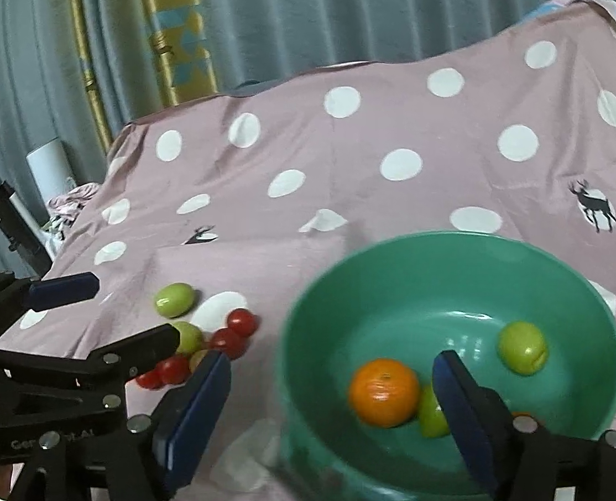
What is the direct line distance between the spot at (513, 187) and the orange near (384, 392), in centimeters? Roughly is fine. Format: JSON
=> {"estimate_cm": 39}
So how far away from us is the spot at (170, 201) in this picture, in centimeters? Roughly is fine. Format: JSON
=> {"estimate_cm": 68}
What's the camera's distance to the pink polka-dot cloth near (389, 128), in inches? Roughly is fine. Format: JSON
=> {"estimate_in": 22}
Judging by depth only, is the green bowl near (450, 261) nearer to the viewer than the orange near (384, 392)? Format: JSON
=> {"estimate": false}
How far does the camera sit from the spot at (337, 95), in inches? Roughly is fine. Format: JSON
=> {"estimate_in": 24}
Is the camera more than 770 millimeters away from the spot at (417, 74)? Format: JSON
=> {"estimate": false}
